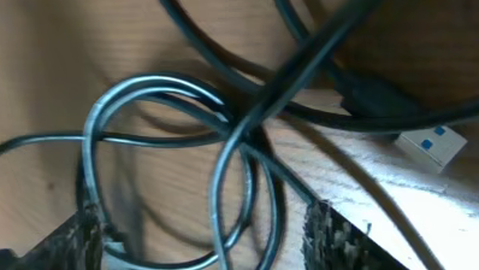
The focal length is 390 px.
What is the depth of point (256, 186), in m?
0.146
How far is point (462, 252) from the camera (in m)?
0.104
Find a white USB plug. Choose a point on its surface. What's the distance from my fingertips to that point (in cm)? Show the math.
Where the fingertips would meet: pixel (194, 243), depth ≈ 9.5 cm
White USB plug: pixel (432, 145), depth ≈ 10.5 cm
Forward = object depth − fingertip depth = 10.5 − 9.5 = 1.0 cm
Right of the fingertips ≈ 6.5 cm
Down from the fingertips ≈ -2.2 cm
Distance = √(forward² + right² + down²) = √(1.0² + 6.5² + (-2.2)²) = 6.9 cm
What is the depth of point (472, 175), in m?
0.100
